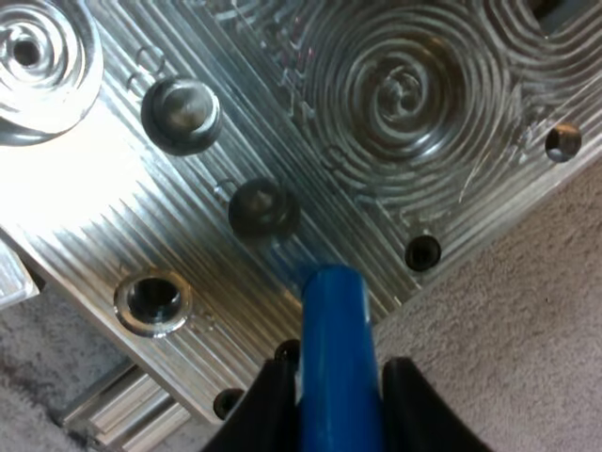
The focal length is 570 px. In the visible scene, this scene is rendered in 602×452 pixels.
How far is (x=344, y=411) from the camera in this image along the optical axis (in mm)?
96

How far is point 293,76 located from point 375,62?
2.1 cm

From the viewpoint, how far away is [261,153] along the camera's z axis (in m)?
0.142

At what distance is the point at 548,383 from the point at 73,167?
0.212 m

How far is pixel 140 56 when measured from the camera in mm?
131

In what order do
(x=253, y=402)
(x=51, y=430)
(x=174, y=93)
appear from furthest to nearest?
(x=51, y=430), (x=174, y=93), (x=253, y=402)

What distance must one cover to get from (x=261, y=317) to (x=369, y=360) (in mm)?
50

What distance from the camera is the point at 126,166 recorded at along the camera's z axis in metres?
0.138

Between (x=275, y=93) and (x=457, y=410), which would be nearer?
(x=275, y=93)

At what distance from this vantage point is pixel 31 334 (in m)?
0.206

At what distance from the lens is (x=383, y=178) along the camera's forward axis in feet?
0.491

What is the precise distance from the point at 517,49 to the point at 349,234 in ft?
0.207

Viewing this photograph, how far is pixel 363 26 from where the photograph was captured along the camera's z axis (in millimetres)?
138

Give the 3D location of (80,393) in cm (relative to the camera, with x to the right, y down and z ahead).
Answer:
(-8.5, 5.9, 21.6)

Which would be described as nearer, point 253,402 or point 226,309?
point 253,402

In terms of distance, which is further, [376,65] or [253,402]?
[376,65]

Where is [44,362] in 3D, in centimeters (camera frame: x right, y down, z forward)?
(-9.6, 4.6, 21.0)

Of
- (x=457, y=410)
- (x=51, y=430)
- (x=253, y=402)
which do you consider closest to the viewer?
(x=253, y=402)

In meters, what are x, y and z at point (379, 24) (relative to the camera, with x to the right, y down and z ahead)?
(0.017, -0.050, 0.138)

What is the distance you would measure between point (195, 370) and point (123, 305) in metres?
0.026

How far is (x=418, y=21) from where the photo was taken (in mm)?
139

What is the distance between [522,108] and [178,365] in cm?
11.4

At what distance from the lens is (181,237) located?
14.5cm
